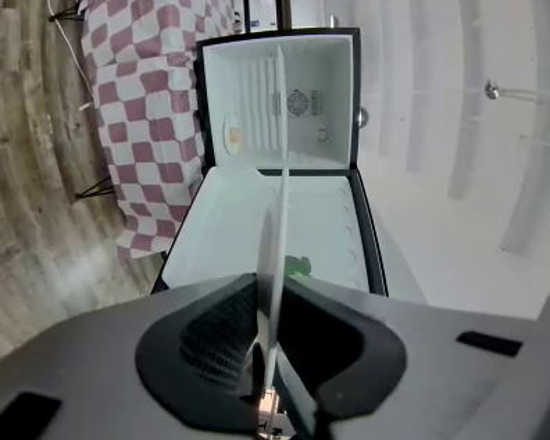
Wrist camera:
Q: Which one's nearer, the surface at (395, 106) or the open fridge at (281, 99)? Tell me briefly.
A: It looks like the open fridge at (281, 99) is nearer.
Q: Measure the open fridge at (281, 99) to the surface at (342, 186), straight line. Tell me briefly.
A: Around 14.8 inches, point to point.
Q: Which is nearer in depth, the surface at (353, 157) or the surface at (335, 146)? Tell me briefly.
A: The closer one is the surface at (353, 157).
Q: camera to the surface at (203, 185) distance pls
Tell me briefly.
A: 19.4 inches.
Q: Which sits in front relative to the camera, the surface at (150, 188) or the surface at (271, 38)? Tell me briefly.
A: The surface at (271, 38) is in front.
